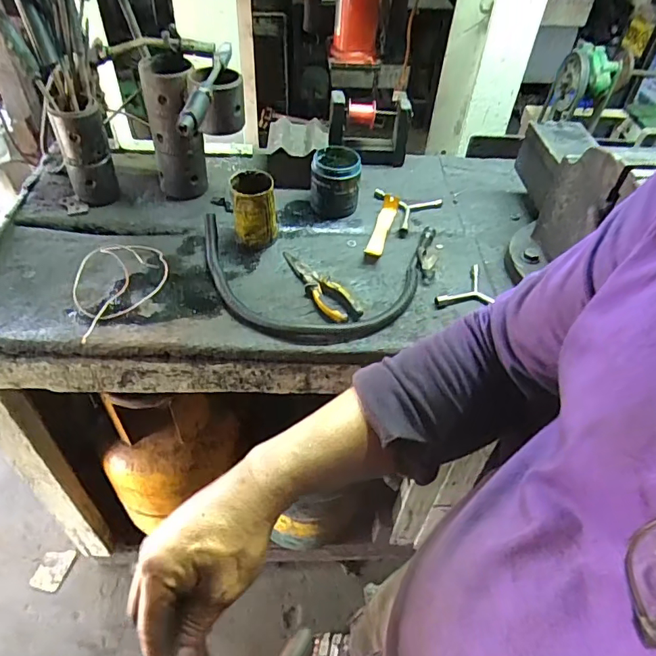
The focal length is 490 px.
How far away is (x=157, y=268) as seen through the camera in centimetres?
81.7

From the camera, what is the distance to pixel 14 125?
227.8 centimetres

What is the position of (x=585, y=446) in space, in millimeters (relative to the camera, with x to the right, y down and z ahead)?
(120, 55, 229)

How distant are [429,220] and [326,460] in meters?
0.69

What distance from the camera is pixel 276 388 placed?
76.9cm

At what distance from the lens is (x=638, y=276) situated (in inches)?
9.46

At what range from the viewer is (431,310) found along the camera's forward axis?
0.79 meters

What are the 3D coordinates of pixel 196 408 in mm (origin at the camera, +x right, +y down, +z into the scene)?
(-252, 154, 941)

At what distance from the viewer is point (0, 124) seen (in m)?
2.34

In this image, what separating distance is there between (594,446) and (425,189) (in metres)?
0.89

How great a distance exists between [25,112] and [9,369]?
188.9 centimetres

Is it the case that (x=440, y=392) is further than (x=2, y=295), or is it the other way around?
(x=2, y=295)

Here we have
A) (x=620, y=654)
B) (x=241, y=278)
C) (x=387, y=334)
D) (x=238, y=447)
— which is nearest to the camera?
(x=620, y=654)

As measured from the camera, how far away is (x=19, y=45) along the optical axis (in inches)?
30.13

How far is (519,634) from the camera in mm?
238

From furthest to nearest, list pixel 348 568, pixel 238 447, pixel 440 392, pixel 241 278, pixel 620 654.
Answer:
pixel 348 568 > pixel 238 447 > pixel 241 278 > pixel 440 392 > pixel 620 654

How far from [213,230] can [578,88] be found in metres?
0.97

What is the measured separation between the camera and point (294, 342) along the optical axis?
729mm

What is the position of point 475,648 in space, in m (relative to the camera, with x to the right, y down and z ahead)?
(0.075, 0.163, 0.250)

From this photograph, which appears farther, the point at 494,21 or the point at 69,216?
the point at 494,21

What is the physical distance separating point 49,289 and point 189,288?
22.0 centimetres

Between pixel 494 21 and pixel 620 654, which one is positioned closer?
pixel 620 654

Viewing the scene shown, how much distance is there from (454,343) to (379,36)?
1.18 meters
